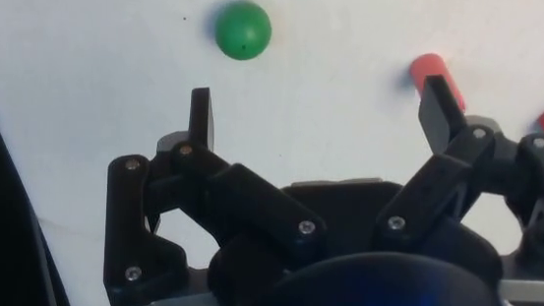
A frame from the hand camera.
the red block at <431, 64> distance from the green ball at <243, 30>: 17 centimeters
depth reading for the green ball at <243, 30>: 44 centimeters
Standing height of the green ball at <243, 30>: 4 centimeters
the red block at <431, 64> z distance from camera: 50 centimeters
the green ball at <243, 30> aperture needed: 4 centimeters
